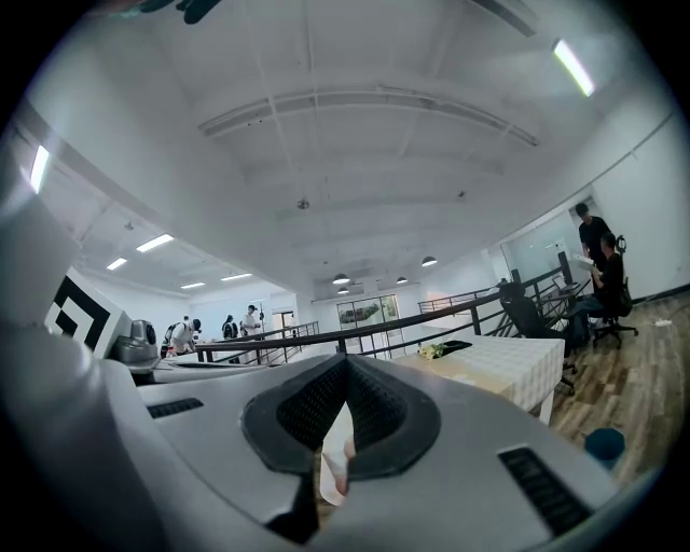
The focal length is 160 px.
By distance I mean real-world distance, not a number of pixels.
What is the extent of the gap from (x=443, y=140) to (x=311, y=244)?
4411 mm

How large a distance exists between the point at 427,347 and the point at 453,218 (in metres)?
5.457

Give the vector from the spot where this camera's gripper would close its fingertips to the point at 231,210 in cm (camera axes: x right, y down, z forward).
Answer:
(-183.8, -106.1, 206.2)

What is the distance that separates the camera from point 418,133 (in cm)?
206.1

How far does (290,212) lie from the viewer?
12.050 ft

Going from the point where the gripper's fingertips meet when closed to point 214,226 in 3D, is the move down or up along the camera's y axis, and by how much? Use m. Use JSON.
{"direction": "up", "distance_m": 0.702}

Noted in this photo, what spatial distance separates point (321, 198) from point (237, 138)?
2031mm

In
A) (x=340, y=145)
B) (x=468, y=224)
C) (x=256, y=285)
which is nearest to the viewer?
(x=340, y=145)

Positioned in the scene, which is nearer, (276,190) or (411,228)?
(276,190)

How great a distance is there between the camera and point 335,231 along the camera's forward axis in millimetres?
4744

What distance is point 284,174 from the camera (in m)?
2.592

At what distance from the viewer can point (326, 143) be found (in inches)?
85.36

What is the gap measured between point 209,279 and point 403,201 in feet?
24.960

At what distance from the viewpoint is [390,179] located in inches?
123.73

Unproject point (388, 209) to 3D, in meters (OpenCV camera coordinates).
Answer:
(1.093, -1.723, 4.108)

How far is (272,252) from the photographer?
3599 millimetres

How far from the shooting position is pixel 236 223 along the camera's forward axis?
7.605ft

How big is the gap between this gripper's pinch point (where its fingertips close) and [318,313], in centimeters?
717.0

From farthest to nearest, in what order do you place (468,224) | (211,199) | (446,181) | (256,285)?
(256,285) → (468,224) → (446,181) → (211,199)

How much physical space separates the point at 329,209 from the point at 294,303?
360.6cm

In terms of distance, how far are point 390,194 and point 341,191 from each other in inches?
47.31

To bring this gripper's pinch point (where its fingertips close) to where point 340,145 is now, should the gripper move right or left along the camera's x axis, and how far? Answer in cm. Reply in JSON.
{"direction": "left", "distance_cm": 11.4}

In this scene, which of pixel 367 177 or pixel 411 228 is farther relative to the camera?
pixel 411 228

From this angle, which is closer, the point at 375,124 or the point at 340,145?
the point at 375,124

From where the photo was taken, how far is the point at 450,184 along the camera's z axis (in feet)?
10.995

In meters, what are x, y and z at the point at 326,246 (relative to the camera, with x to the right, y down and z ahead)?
(-0.734, -0.953, 5.479)

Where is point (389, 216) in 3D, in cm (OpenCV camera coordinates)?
(119.0, -164.4, 438.5)
